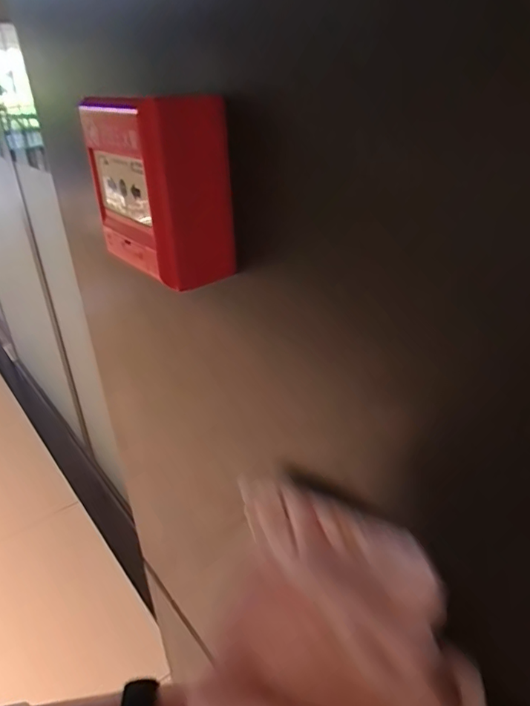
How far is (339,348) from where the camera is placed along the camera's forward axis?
54.6 centimetres

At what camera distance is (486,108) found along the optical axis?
18.56 inches

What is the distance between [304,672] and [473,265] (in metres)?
0.446

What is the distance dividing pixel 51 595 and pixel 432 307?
2055 mm

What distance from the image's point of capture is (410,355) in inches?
22.41

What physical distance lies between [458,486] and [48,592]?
1938mm

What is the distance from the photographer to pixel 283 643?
24.4 centimetres

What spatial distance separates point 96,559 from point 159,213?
209.6cm

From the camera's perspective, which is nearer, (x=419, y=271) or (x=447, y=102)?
(x=447, y=102)

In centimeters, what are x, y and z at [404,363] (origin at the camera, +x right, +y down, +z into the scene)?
(16.1, 1.2, 57.4)

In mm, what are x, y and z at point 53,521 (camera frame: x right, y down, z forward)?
(-841, 673, 1981)

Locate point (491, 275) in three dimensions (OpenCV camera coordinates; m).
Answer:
(0.252, -0.086, 0.552)

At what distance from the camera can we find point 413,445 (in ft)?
2.010

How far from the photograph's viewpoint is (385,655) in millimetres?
237

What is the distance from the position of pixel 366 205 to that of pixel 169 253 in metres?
0.255

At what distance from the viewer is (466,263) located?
54.0cm

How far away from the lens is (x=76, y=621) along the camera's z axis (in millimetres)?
2008

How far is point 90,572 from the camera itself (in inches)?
80.02

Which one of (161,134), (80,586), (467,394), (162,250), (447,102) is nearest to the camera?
(161,134)

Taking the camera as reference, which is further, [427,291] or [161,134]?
[427,291]

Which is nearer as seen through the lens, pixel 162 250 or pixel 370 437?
pixel 162 250

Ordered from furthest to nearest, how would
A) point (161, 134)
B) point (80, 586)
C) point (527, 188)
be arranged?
point (80, 586) → point (527, 188) → point (161, 134)

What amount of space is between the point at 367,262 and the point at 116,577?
6.560ft
